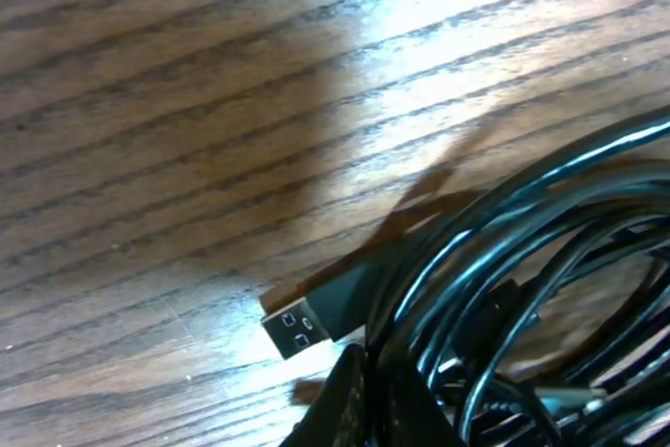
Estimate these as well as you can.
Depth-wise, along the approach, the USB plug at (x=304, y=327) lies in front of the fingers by one centimetre.
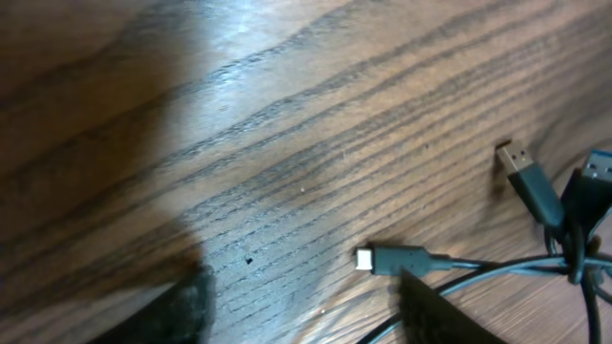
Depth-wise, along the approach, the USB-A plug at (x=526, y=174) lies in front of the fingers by six centimetres.
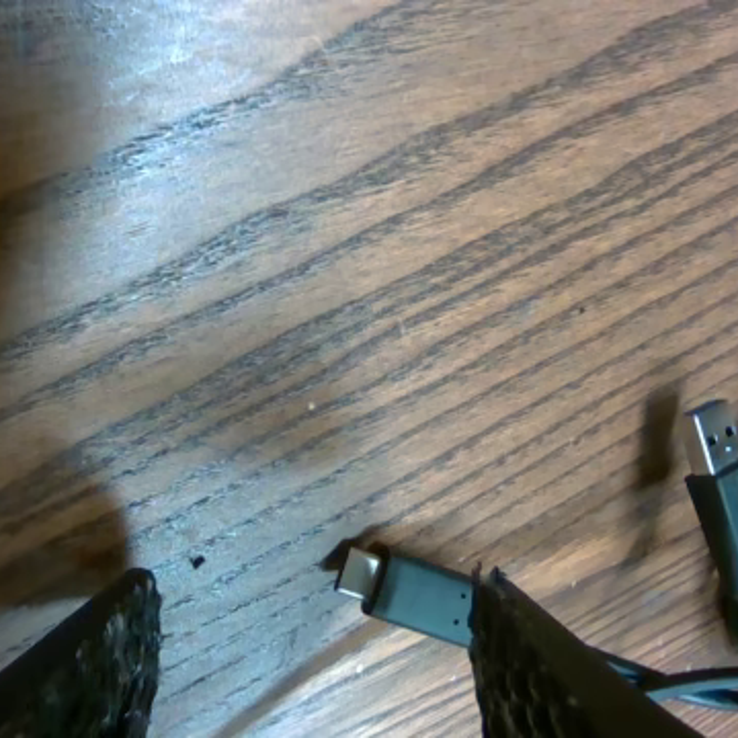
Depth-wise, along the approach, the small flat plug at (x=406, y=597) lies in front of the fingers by two centimetres.
